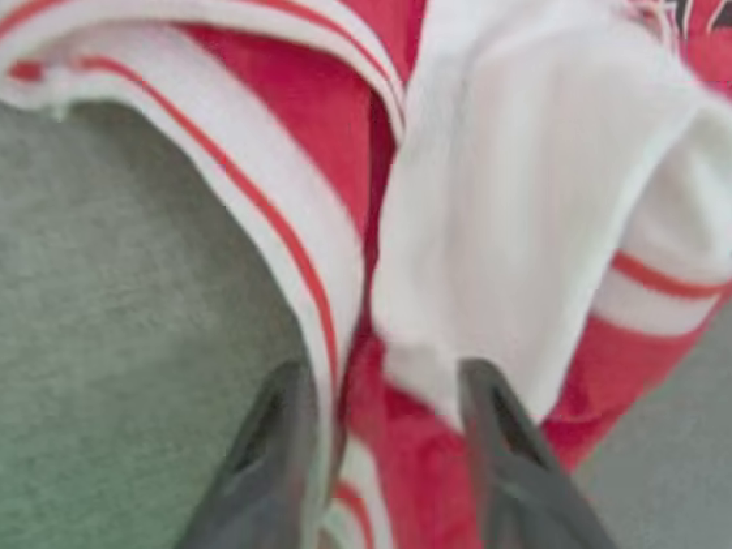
Depth to the spot at (252, 355), please.
[a] 0.40 m
[b] 0.13 m
[c] 0.07 m
[d] 0.23 m
Answer: [b]
Which one is closer to the lens, the spot at (437, 0) or the spot at (1, 307), in this image?
[a] the spot at (1, 307)
[b] the spot at (437, 0)
Answer: [a]
How far are the spot at (201, 206) and the spot at (503, 17) from each other?
[a] 0.04 m
[b] 0.09 m
Answer: [b]
Tell me how far into the scene the spot at (503, 17) sits, measured from the camera.
[a] 0.09 m
[b] 0.15 m
Answer: [b]
